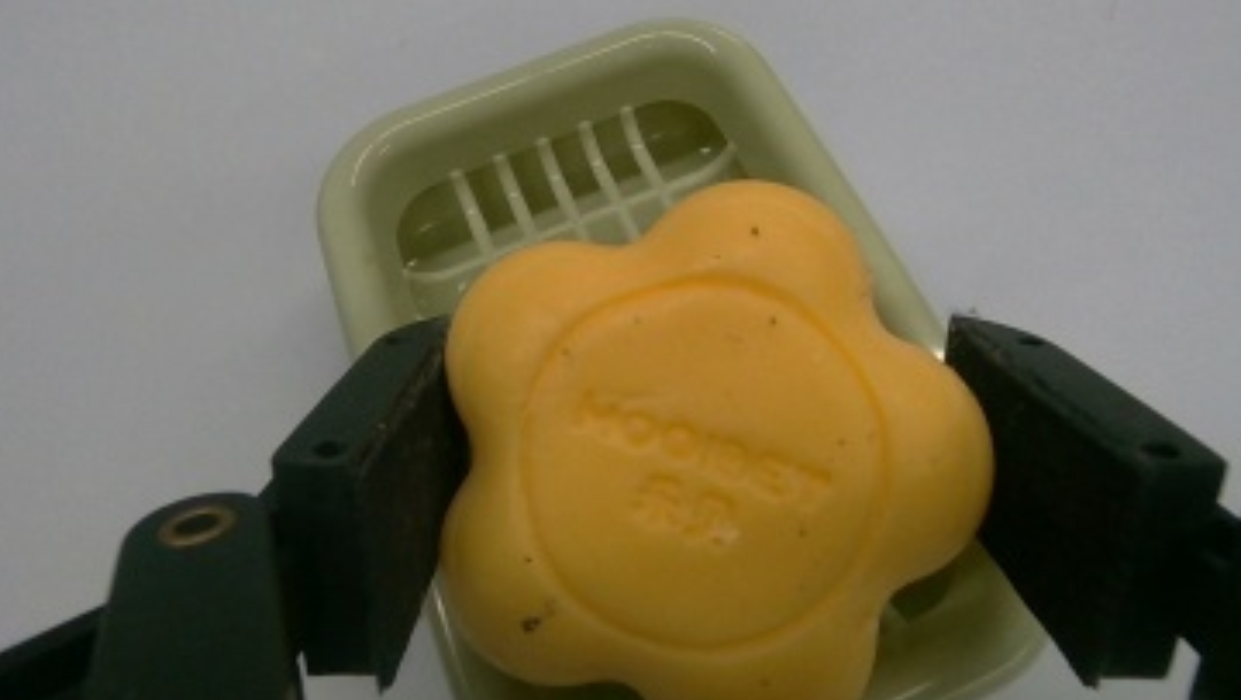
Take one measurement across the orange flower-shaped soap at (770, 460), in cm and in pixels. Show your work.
Actual size ≈ 5.3 cm
Edge pixels: (473, 451), (990, 468)
Size in the image = √((990 - 473)² + (468 - 451)²) = 517 px
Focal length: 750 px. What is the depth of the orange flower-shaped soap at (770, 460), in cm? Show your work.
Depth = focal length · actual size / size in the image = 750 · 5.3 / 517 = 7.7 cm
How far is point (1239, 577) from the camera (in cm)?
6.2
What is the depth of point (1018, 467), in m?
0.081
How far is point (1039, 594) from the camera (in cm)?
7.9
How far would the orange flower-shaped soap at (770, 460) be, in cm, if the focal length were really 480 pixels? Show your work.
Depth = focal length · actual size / size in the image = 480 · 5.3 / 517 = 4.9 cm
